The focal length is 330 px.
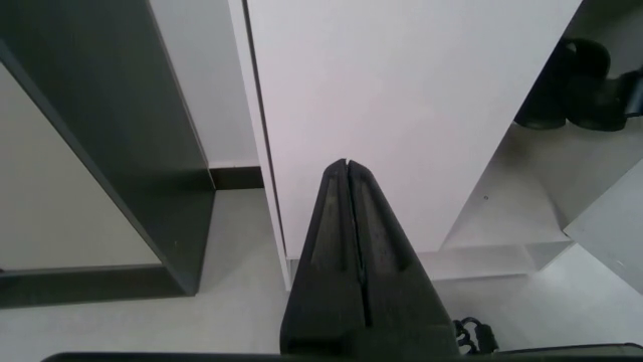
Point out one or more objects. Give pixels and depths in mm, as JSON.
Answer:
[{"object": "dark panel", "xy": [111, 151], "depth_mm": 396}]

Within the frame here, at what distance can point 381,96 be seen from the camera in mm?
316

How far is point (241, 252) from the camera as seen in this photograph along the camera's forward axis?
0.71 metres

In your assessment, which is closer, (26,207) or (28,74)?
(28,74)

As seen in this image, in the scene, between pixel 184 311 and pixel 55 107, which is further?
pixel 184 311

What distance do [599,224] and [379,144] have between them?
0.41 metres

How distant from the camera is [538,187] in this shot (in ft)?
2.01

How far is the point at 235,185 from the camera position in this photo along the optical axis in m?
0.82

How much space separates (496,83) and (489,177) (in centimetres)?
37.2

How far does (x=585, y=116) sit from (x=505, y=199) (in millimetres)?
224

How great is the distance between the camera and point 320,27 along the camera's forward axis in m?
0.27

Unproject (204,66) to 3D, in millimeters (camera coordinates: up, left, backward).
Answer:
(218, 212, -595)

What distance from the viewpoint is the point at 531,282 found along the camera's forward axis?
667mm

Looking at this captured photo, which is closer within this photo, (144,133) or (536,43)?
(536,43)

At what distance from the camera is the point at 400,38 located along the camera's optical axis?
0.903 ft

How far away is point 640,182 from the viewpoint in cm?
43.9

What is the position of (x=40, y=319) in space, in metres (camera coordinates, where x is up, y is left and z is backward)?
(-0.254, 0.537, -0.625)

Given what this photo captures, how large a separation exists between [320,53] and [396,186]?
0.20 meters
